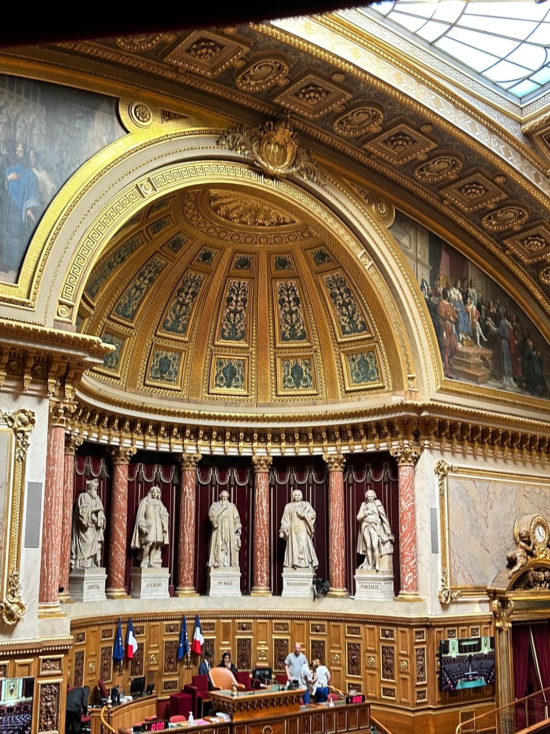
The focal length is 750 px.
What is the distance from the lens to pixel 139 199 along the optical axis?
1559cm

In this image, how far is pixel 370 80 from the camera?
16.3m

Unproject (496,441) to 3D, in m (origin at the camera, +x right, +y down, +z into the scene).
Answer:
(6.13, 2.07, 20.78)

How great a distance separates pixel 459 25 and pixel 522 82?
107 inches

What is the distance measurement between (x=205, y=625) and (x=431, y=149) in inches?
526

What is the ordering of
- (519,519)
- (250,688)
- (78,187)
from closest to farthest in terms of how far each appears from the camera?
(78,187) → (250,688) → (519,519)

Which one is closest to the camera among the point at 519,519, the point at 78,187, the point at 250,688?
the point at 78,187

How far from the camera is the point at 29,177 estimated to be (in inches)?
554

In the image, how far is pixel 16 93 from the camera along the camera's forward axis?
1416cm

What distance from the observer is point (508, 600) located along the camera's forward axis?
63.8ft

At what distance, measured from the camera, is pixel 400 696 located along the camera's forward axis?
17739mm

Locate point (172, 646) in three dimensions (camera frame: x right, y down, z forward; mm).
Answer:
(-2664, 7243, 18854)

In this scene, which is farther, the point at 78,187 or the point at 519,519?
the point at 519,519

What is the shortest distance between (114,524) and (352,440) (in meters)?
6.72

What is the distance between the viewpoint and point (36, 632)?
39.8ft

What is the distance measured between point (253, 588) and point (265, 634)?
128 cm

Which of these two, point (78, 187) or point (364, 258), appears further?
point (364, 258)

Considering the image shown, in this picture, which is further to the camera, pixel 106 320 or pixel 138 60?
pixel 106 320

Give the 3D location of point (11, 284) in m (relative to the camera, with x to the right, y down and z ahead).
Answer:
(-4.66, -1.44, 13.28)

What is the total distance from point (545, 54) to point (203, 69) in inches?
314

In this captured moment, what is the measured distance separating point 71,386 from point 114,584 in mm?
7143

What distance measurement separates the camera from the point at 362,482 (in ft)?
67.8

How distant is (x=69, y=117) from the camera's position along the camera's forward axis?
48.8 ft
